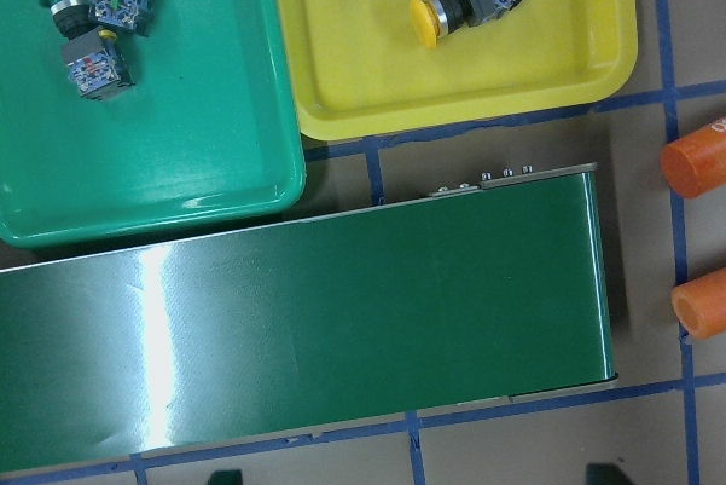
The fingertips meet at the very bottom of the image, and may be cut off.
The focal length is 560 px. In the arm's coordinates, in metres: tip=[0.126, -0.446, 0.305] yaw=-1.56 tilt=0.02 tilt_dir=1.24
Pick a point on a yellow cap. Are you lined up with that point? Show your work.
Yellow cap: pixel (422, 13)
Spot straight below the gripper: (393, 323)
Error right in the image ≈ 0.025 m
Error up in the image ≈ 0.218 m
Image right, in the arm's axes = (cos(yaw), sin(yaw)) = (cos(-1.56), sin(-1.56)) = (0.011, -1.000)
Image up, in the arm's axes = (-sin(yaw), cos(yaw)) = (1.000, 0.011)
Move = error right × image right + error up × image up = 0.025 × (0.011, -1.000) + 0.218 × (1.000, 0.011) = (0.218, -0.023) m
New position = tip + move = (0.126, -0.446) + (0.218, -0.023) = (0.344, -0.469) m
Distance to move = √(0.218² + (-0.023)²) = 0.219 m
Lined up (within 0.02 m)? 0.219 ≥ 0.02, so no
